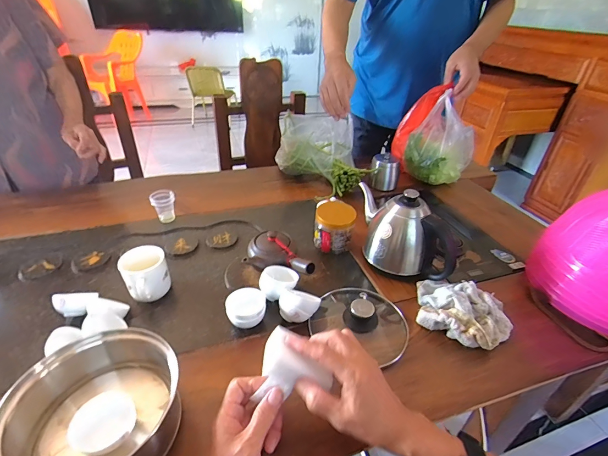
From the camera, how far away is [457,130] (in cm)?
85.2

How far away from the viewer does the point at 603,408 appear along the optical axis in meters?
1.184

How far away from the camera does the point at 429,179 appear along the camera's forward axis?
0.934m

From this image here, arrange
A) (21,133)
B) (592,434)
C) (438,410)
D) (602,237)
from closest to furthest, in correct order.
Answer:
(438,410) < (602,237) < (21,133) < (592,434)

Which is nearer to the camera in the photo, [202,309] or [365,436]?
[365,436]

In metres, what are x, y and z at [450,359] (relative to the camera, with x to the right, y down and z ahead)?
(0.227, 0.204, 0.504)

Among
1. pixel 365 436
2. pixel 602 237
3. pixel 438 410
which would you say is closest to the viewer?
pixel 365 436

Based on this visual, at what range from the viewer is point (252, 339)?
0.517 m

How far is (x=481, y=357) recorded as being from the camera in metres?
0.508

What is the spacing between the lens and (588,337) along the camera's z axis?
1.743 ft

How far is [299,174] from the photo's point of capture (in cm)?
96.1

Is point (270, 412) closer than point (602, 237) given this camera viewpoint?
Yes

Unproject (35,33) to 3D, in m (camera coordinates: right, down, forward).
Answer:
(-0.654, -0.474, 0.813)

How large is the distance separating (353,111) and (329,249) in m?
0.699

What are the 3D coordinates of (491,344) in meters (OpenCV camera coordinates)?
(0.288, 0.179, 0.499)

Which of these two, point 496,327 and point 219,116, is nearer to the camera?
point 496,327

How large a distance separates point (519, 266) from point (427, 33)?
709 millimetres

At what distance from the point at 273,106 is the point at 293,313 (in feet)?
3.873

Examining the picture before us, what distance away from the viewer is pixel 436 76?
3.336ft

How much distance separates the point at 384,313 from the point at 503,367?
7.62 inches

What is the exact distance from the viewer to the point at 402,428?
0.339 metres

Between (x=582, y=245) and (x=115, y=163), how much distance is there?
162.1cm

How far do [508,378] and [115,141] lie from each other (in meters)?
1.571
